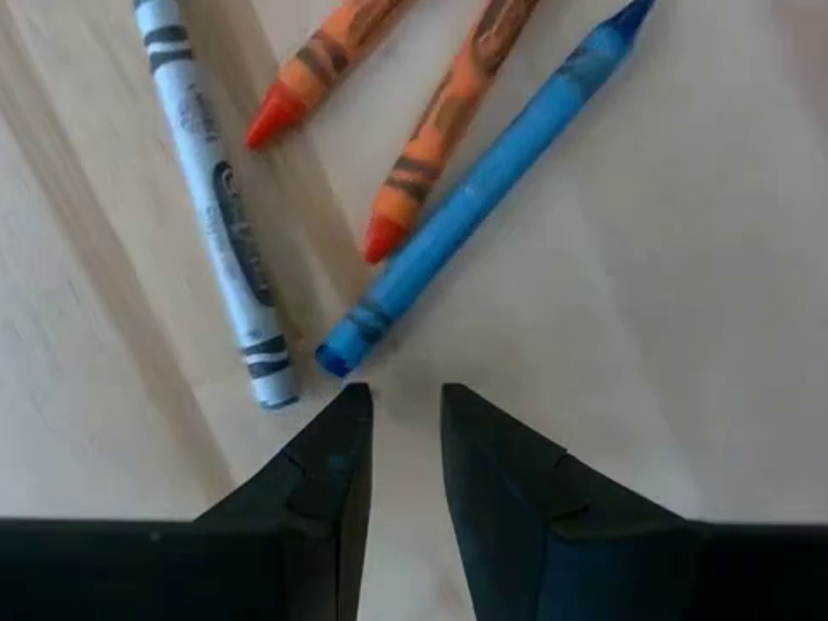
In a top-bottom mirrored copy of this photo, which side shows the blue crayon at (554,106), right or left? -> Right
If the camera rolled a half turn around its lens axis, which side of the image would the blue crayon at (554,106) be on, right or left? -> Left
